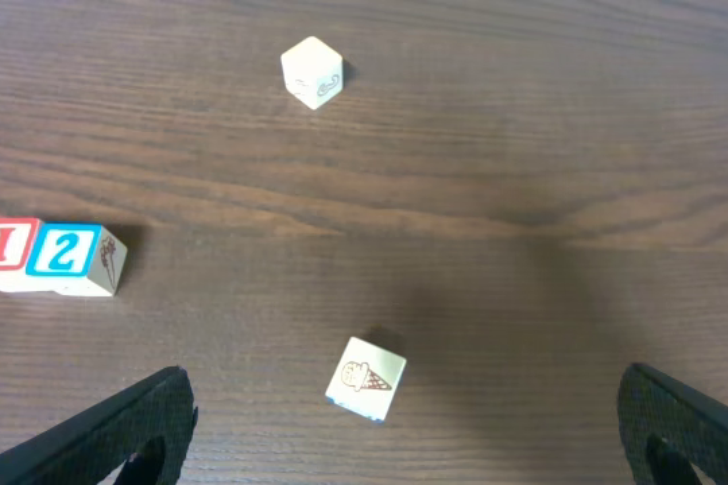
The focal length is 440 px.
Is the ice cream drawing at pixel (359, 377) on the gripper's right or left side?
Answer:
left
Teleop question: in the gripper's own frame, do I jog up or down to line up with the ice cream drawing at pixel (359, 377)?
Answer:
down
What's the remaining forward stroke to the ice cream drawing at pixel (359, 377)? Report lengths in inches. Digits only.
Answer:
3.5
